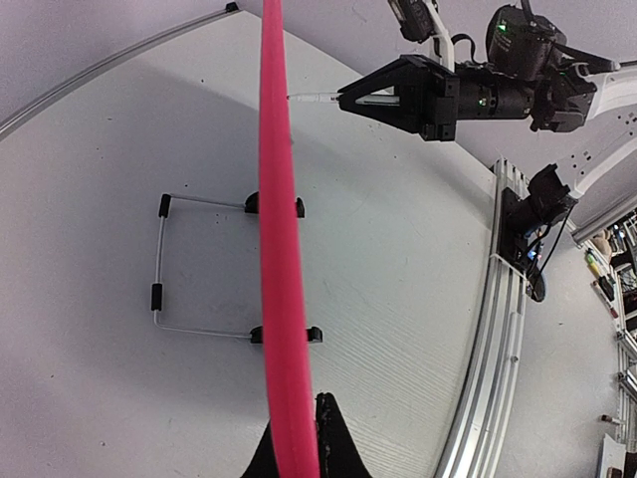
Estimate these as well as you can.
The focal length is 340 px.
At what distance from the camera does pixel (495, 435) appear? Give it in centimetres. 34.8 cm
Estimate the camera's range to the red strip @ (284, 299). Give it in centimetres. 5.8 cm
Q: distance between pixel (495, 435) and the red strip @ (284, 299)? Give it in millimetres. 460 mm
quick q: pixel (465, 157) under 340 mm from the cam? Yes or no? No
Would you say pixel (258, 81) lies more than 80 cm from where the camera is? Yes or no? No
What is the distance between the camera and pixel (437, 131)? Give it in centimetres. 28.9 cm
